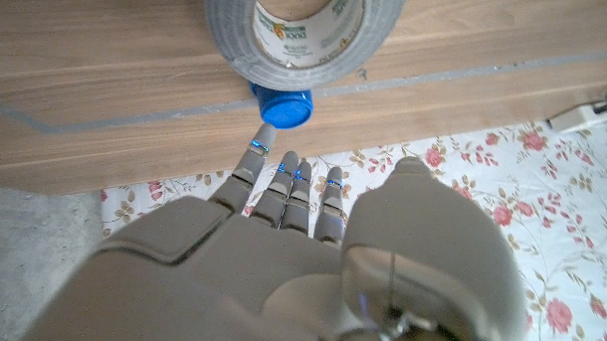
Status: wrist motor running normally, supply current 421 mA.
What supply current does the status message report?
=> 421 mA
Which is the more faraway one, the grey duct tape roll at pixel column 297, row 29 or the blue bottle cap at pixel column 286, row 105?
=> The blue bottle cap
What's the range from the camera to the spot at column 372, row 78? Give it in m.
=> About 0.31 metres
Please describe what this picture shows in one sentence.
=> A grey robotic hand reaches towards a blue plastic object and a roll of duct tape on a wooden surface, beside a white covering with a floral pattern.
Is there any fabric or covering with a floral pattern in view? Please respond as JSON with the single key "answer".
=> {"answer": "yes"}
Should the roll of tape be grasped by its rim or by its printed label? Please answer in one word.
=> Rim
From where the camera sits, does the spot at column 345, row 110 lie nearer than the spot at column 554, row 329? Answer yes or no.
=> Yes
